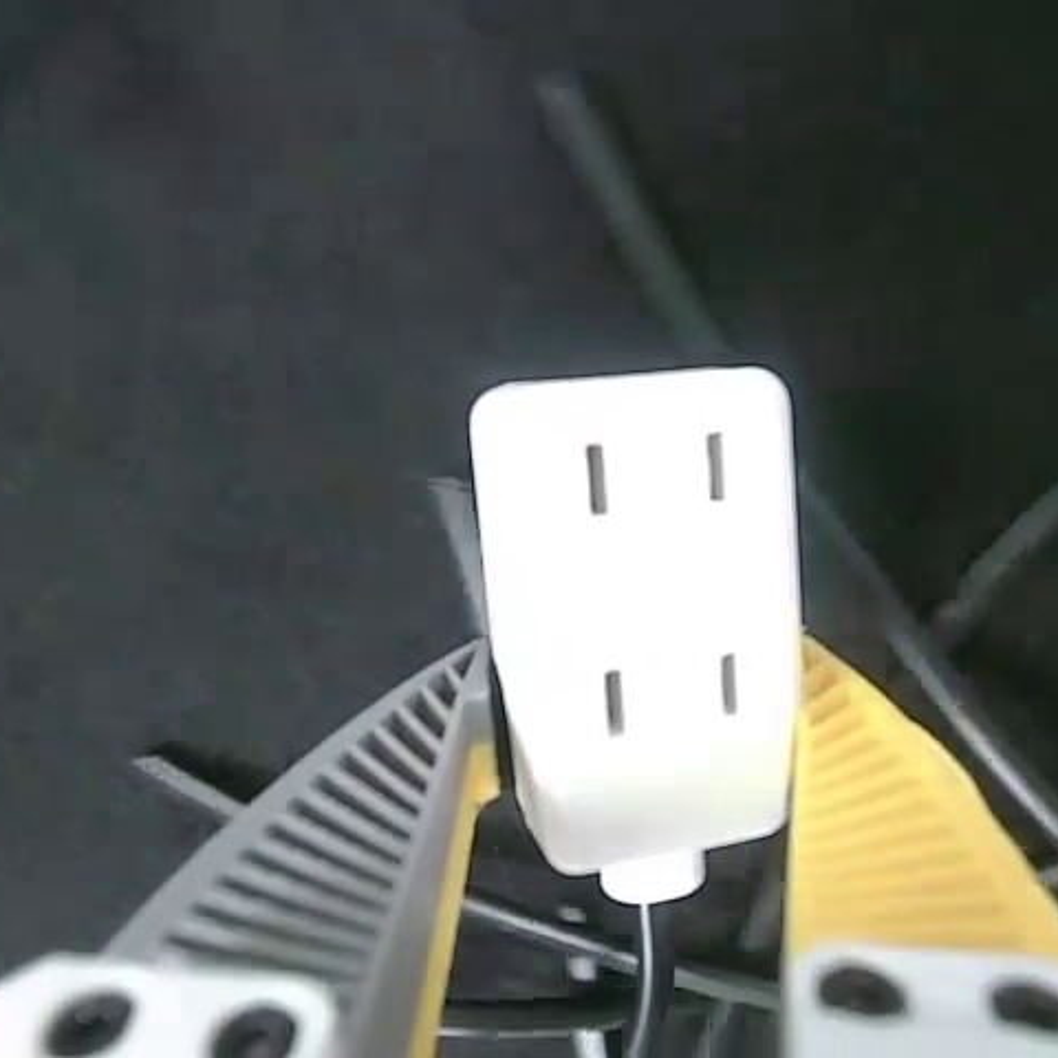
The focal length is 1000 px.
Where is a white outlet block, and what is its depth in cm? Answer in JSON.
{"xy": [635, 494], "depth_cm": 10.4}
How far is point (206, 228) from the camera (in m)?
0.136
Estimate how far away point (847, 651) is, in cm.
14.1
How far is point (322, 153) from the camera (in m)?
0.133
